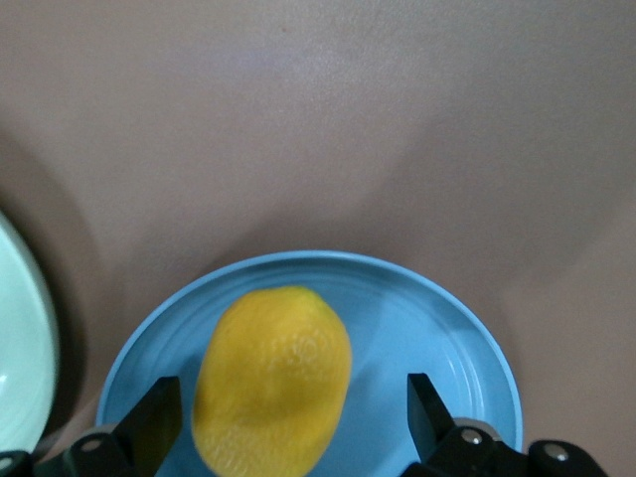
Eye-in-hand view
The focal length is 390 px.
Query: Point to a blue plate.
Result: [437, 329]
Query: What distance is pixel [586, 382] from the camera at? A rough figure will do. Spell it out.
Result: one hundred ninety-nine millimetres
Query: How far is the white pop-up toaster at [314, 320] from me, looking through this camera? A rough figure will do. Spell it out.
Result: not in view
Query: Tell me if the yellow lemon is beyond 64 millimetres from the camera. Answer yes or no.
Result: yes
